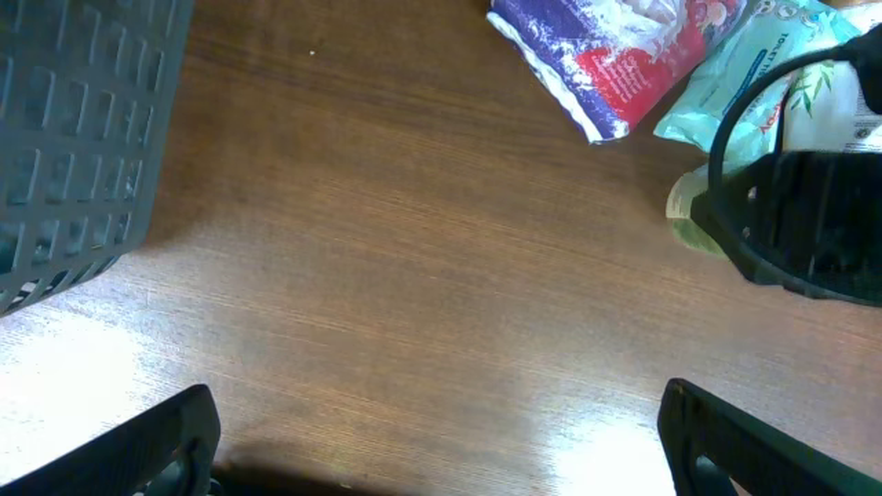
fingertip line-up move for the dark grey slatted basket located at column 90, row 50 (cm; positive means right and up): -18.2, 6.4
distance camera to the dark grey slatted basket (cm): 22.9
